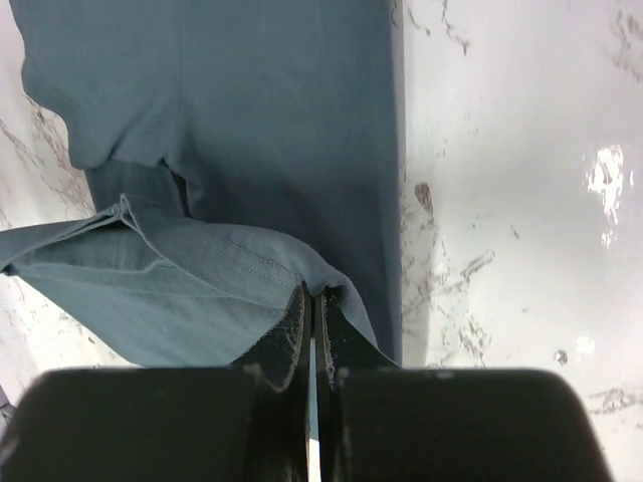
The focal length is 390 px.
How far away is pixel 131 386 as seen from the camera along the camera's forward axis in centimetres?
3.3

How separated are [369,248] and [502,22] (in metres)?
0.107

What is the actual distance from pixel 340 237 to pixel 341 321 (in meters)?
0.095

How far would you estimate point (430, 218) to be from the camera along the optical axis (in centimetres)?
18.1

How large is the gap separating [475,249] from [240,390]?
0.534 feet

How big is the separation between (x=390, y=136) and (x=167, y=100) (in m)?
0.128

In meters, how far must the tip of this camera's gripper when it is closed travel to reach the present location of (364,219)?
0.056

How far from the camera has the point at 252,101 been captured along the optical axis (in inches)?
7.61

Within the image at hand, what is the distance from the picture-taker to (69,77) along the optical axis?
0.794ft

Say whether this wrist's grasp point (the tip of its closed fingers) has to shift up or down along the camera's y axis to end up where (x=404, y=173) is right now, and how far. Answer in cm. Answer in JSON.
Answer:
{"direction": "up", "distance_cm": 5.2}

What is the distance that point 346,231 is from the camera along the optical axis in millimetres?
195

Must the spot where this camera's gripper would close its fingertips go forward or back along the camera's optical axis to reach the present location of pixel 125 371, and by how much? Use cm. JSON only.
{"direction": "back", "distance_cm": 11.5}

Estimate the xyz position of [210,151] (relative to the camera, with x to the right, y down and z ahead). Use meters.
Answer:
(-0.060, -0.050, 0.216)

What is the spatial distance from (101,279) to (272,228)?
105 millimetres

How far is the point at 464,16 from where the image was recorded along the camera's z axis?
0.146 metres

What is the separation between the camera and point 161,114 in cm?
22.2

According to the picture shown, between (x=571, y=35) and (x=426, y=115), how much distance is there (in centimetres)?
5.5

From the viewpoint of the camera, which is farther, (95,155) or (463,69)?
(95,155)

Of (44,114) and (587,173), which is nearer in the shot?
(587,173)

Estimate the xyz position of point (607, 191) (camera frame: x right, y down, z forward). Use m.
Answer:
(0.107, -0.019, 0.144)

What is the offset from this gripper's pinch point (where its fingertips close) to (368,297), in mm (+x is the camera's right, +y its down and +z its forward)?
(27, 8, 54)

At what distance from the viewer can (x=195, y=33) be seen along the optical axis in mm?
194

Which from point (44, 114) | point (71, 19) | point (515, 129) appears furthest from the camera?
point (44, 114)

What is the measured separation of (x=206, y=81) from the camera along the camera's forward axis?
7.93 inches

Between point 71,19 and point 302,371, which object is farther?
point 71,19

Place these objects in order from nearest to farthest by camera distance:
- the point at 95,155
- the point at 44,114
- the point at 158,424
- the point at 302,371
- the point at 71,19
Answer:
the point at 158,424
the point at 302,371
the point at 71,19
the point at 95,155
the point at 44,114

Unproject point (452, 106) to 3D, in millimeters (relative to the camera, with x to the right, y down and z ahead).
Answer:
(54, -55, 159)
